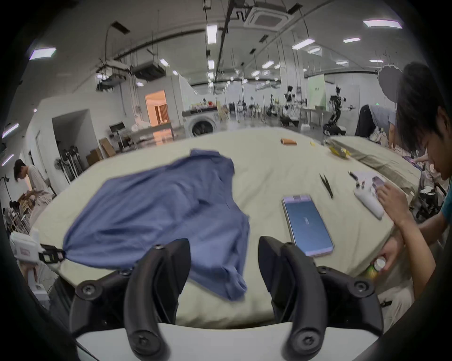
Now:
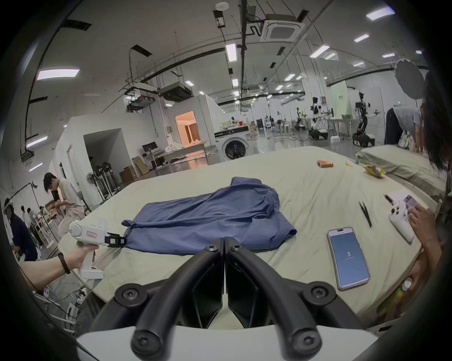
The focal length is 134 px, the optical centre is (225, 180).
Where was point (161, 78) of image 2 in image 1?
[135, 56]
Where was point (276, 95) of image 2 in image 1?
[251, 81]
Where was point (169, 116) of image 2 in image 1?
[139, 95]
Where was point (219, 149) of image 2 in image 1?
[186, 129]
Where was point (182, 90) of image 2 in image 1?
[155, 69]
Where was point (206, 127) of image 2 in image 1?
[176, 107]
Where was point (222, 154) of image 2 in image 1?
[189, 134]
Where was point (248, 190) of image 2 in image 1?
[204, 160]
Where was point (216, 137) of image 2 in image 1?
[184, 116]
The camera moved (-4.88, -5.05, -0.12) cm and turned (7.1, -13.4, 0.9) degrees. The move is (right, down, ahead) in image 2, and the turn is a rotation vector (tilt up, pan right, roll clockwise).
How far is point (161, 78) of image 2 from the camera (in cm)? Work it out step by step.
Same point in image 1: (135, 56)
Lens distortion: too large to triangulate
Depth by eye: about 534.2 cm
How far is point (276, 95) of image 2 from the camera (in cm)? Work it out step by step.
Same point in image 1: (251, 81)
Lens distortion: too large to triangulate
Depth by eye: about 692.6 cm
